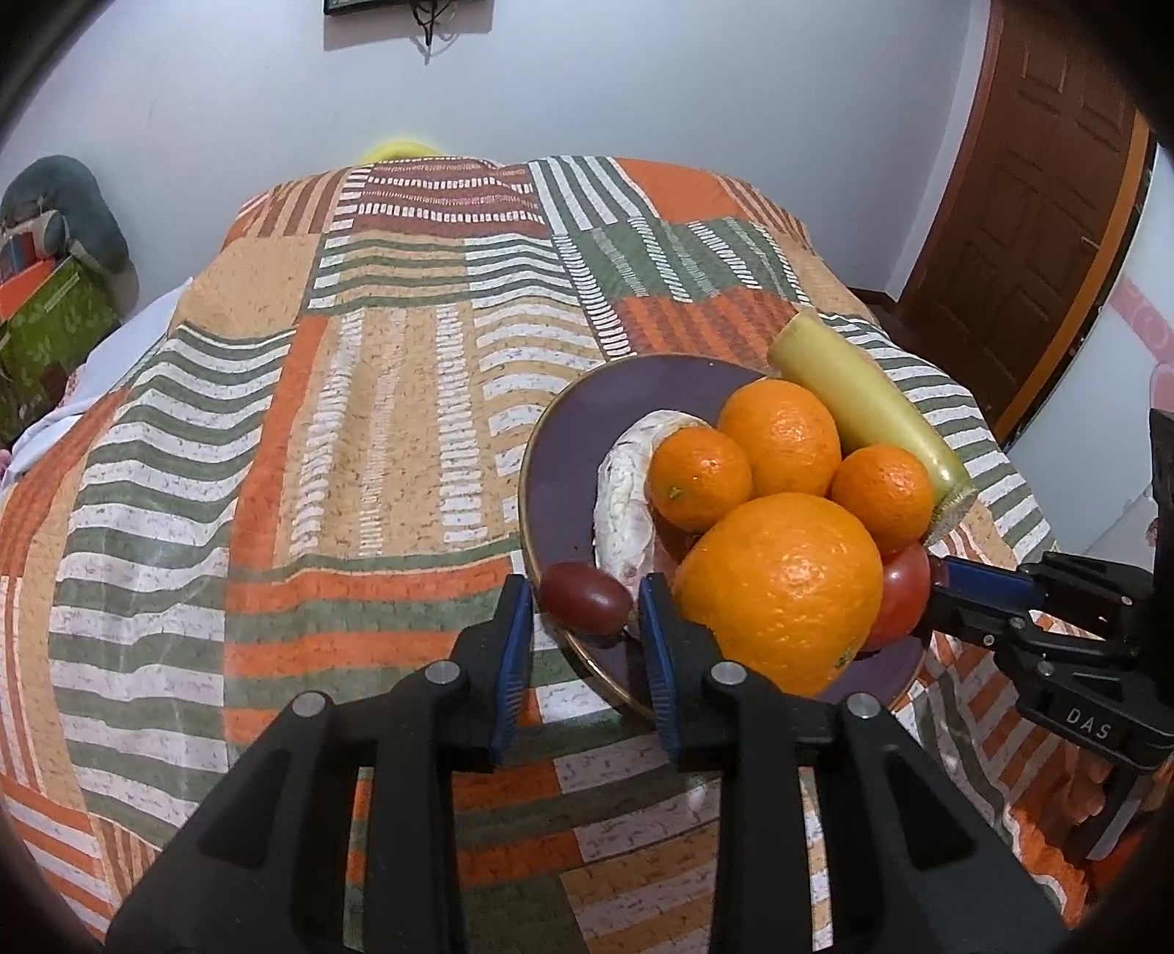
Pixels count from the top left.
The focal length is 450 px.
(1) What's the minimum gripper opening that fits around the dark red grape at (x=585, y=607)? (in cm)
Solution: About 2.9cm.
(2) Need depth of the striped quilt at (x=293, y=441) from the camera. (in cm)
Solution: 17.2cm or so.
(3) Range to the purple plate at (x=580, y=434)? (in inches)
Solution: Looks like 7.1in.
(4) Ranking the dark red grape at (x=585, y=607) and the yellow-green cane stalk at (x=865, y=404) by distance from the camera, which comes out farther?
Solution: The yellow-green cane stalk is deeper.
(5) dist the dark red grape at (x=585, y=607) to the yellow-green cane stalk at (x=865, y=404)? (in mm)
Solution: I'd say 131mm.
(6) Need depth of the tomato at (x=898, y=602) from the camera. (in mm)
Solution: Close to 127mm.
